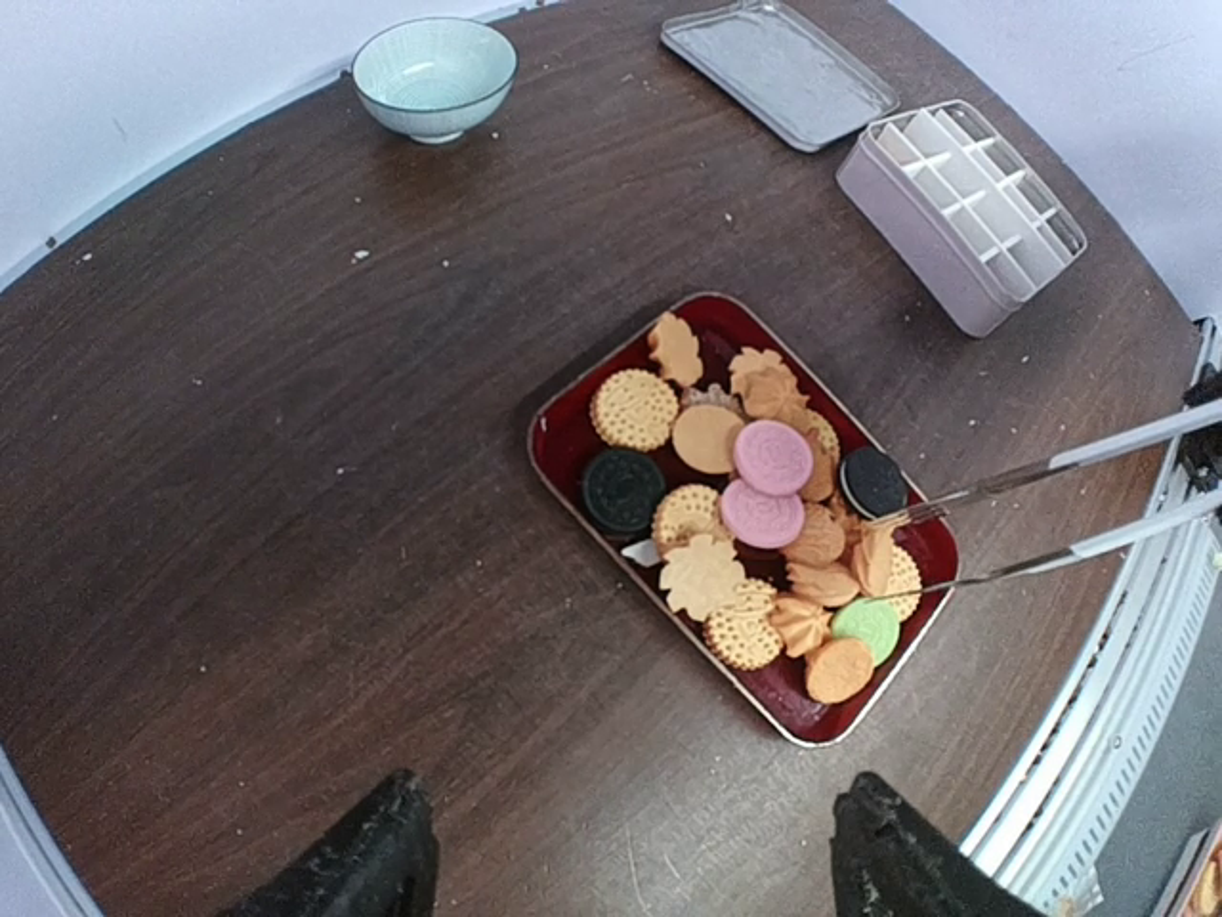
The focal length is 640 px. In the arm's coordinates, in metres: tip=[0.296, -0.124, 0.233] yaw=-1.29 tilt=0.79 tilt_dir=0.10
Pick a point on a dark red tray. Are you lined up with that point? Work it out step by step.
Dark red tray: pixel (566, 440)
Where the gripper would land if lowered straight down: (550, 736)
Offset right in the picture ≈ 0.003 m
Offset up in the picture ≈ 0.156 m
Picture right, in the arm's axes = (cos(yaw), sin(yaw)) = (cos(-1.29), sin(-1.29)) = (0.277, -0.961)
Picture up, in the arm's axes = (-sin(yaw), cos(yaw)) = (0.961, 0.277)
Move = offset right × picture right + offset up × picture up = 0.003 × (0.277, -0.961) + 0.156 × (0.961, 0.277) = (0.151, 0.040) m
New position = tip + move = (0.296, -0.124) + (0.151, 0.040) = (0.447, -0.084) m
Distance to move = √(0.151² + 0.040²) = 0.156 m
Lined up (within 0.02 m)? 0.156 ≥ 0.02, so no
